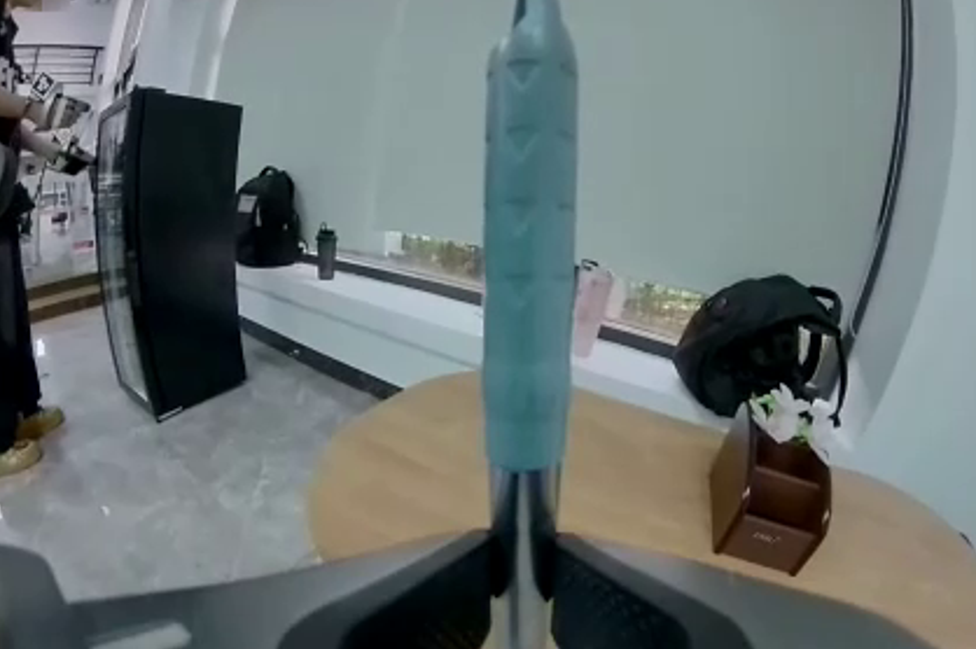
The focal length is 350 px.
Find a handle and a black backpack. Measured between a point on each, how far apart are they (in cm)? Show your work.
Handle: at (531, 71), depth ~ 7.0 cm
Black backpack: at (267, 199), depth ~ 136.1 cm
Gap in the image plane ~ 141.7 cm
Depth gap = 136.1 - 7.0 = 129.1 cm
Total distance = sqrt(gap in the image plane**2 + depth gap**2) = sqrt(141.7**2 + 129.1**2) = 191.7 cm
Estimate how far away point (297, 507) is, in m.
0.78
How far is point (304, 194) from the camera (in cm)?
145.7
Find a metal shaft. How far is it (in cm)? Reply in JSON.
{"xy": [526, 498], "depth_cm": 9.4}
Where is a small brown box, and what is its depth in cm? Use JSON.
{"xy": [769, 489], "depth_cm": 32.0}
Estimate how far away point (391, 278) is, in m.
1.48
